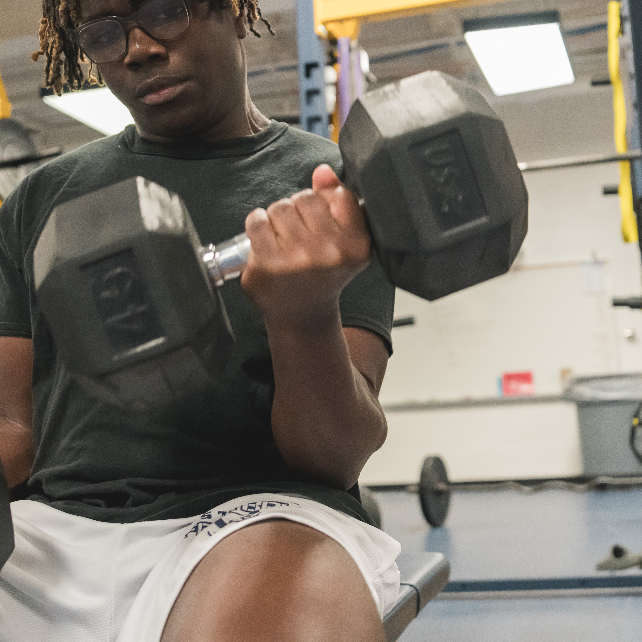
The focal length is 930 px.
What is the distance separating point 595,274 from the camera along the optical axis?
735 cm

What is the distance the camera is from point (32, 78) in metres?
7.00

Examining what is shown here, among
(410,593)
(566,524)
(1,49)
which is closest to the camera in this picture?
(410,593)

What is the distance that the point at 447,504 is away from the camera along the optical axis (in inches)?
199

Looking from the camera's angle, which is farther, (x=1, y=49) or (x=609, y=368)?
(x=609, y=368)

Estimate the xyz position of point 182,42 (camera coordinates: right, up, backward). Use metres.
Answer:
(-0.15, 0.31, -1.02)

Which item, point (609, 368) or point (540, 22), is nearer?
point (540, 22)

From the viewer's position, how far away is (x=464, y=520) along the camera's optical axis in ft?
18.1

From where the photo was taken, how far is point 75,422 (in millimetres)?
1007

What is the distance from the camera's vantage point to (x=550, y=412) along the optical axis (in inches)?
293

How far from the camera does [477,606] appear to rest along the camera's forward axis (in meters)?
3.11

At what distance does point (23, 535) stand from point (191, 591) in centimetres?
27

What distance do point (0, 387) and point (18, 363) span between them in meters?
0.04

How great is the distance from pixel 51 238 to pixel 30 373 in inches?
18.6

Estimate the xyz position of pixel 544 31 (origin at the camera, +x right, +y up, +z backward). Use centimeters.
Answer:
(97, 126, -406)

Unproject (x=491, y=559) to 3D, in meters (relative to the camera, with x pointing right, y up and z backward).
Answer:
(0.71, -0.99, -3.93)

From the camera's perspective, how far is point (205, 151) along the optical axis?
1090 mm

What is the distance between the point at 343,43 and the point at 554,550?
2329mm

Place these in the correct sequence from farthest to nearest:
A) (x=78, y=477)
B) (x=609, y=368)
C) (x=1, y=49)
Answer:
1. (x=609, y=368)
2. (x=1, y=49)
3. (x=78, y=477)

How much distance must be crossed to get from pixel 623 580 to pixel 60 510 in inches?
105

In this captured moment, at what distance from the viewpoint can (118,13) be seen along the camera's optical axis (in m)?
1.03

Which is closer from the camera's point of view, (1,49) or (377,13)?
(377,13)

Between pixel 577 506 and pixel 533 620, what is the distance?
10.3ft
